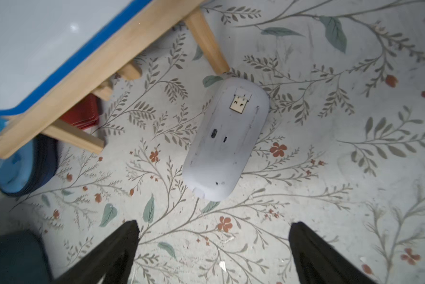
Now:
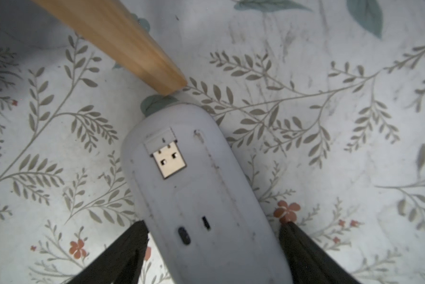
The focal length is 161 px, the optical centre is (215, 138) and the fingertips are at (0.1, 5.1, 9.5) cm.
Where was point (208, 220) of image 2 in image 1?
[226, 139]
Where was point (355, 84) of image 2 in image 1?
[327, 78]
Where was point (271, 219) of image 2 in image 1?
[268, 153]
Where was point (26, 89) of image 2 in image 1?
[146, 67]
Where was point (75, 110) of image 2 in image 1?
[168, 80]
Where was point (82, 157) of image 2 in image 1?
[167, 105]
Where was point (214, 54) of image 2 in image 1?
[246, 56]
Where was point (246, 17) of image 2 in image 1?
[266, 38]
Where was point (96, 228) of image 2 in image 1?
[166, 146]
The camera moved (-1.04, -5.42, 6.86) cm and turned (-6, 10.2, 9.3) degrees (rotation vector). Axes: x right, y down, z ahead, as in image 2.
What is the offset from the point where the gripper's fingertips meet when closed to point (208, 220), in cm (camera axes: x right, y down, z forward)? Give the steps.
Same point in image 1: (226, 139)
Lens distortion: small
Without the rotation = (226, 139) rotated by (6, -10.2, -9.3) degrees = (196, 123)
Disparity in y = 123 - 220 = -97 px
Pixels from centre = 123 - 138 = -15 px
Depth = (focal length · move down - pixels from centre · move ahead) / disparity = (161 · (-5.42) - (-15) · 6.86) / (-97) = (-872.62 - (-102.9)) / (-97) = -769.72 / (-97) = 7.9 cm
Right of the camera ≈ -0.3 cm
Down from the camera ≈ 3.8 cm
Offset = (right, down, depth) - fingertips = (-0.3, 3.8, 7.9) - (0.1, 5.1, 9.5) = (-0.4, -1.3, -1.6) cm
Would closing now pinch that exact spot? no
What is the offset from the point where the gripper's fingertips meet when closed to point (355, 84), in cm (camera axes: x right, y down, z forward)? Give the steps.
Same point in image 1: (327, 78)
Lens distortion: small
Without the rotation = (327, 78) rotated by (6, -10.2, -9.3) degrees = (282, 50)
Disparity in x = 282 - 355 = -73 px
Pixels from centre = 282 - 215 = 67 px
Depth = (focal length · move right - pixels from centre · move ahead) / disparity = (161 · (-1.04) - 67 · 6.86) / (-73) = (-167.44 - 459.62) / (-73) = -627.06 / (-73) = 8.6 cm
Right of the camera ≈ 7.5 cm
Down from the camera ≈ -2.7 cm
Offset = (right, down, depth) - fingertips = (7.5, -2.7, 8.6) - (0.1, 5.1, 9.5) = (7.4, -7.8, -0.9) cm
Would closing now pinch that exact spot? no
